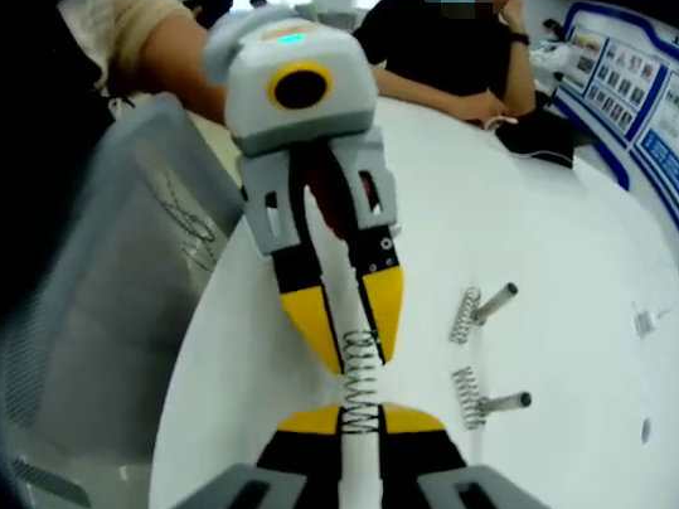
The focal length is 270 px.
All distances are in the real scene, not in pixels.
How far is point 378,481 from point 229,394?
0.128 meters

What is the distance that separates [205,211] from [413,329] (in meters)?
0.239

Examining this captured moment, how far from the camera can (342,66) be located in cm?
9.2

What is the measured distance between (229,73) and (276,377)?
0.193 metres

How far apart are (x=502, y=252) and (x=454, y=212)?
73 mm

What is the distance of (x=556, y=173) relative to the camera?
39.0cm

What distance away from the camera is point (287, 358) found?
189mm

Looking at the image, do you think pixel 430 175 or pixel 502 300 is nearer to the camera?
pixel 502 300

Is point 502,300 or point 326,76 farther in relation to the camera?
point 502,300

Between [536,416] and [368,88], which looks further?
[536,416]

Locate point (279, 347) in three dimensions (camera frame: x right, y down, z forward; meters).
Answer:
(-0.048, 0.071, 0.194)

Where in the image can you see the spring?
[358,384]

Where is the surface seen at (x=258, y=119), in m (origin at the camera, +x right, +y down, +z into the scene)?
(-0.039, -0.065, 0.111)

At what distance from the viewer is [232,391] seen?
0.171 meters

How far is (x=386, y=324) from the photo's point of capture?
0.407 feet

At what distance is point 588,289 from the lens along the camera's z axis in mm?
234

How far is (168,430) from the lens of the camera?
146mm

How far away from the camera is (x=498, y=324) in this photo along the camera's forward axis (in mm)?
208
